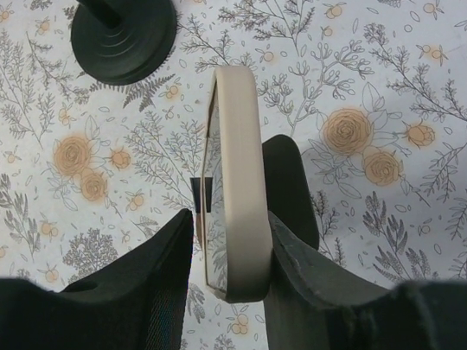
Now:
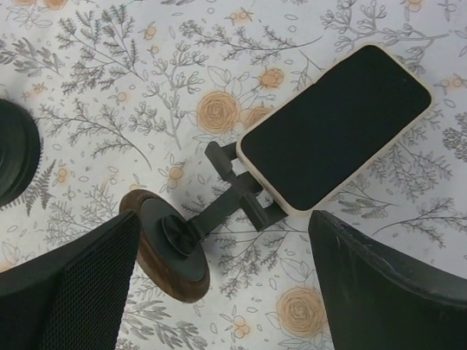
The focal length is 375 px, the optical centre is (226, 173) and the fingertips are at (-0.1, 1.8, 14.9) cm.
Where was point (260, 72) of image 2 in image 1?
[413, 121]
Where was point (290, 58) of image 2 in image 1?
[452, 127]
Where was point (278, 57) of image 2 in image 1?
[440, 119]
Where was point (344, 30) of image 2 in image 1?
out of view
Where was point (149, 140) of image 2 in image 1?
[267, 114]
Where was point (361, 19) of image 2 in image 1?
out of view
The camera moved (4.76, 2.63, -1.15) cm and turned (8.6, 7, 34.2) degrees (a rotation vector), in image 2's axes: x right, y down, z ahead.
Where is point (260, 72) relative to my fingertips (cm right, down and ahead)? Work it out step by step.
Same point in image 1: (413, 121)
Lens distortion: small
Corrected for the turn = (413, 121) rotated by (-8.6, -7, -34.2) degrees = (317, 99)
Shift in x = 317 - 260 = 57 px
Pixels from centre = 317 - 226 = 91 px
Depth = (focal length * move right - pixels from centre * move ahead) / shift = (375 * 4.76 - 91 * (-1.15)) / 57 = (1785 - (-104.65)) / 57 = 1889.65 / 57 = 33.2 cm
Right of the camera = (x - centre x) * depth / focal length = (260 - 226) * 33.2 / 375 = 3.0 cm
Down from the camera = (y - centre y) * depth / focal length = (72 - 173) * 33.2 / 375 = -8.9 cm
From the fingertips = (right, down, depth) - fingertips = (3.0, -8.9, 33.2) - (-0.1, 1.8, 14.9) = (3.1, -10.7, 18.3) cm
Is that point where the fingertips would close? no
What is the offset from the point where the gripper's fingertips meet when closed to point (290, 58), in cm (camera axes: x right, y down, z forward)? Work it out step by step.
Same point in image 1: (452, 127)
Lens distortion: small
Corrected for the turn = (452, 127) rotated by (-8.6, -7, -34.2) degrees = (348, 85)
Shift in x = 348 - 290 = 58 px
Pixels from centre = 348 - 226 = 122 px
Depth = (focal length * move right - pixels from centre * move ahead) / shift = (375 * 4.76 - 122 * (-1.15)) / 58 = (1785 - (-140.3)) / 58 = 1925.3 / 58 = 33.2 cm
Right of the camera = (x - centre x) * depth / focal length = (290 - 226) * 33.2 / 375 = 5.7 cm
Down from the camera = (y - centre y) * depth / focal length = (58 - 173) * 33.2 / 375 = -10.2 cm
From the fingertips = (right, down, depth) - fingertips = (5.7, -10.2, 33.2) - (-0.1, 1.8, 14.9) = (5.8, -12.0, 18.3) cm
Is that point where the fingertips would close? no
